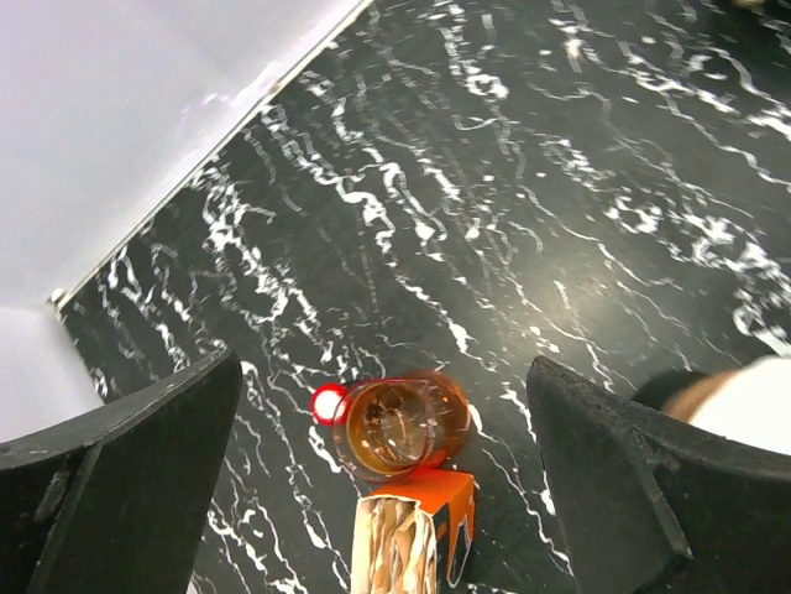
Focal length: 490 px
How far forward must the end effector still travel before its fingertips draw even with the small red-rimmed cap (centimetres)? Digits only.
11.6
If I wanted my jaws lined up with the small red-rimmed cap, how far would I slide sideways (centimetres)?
left by 5.0
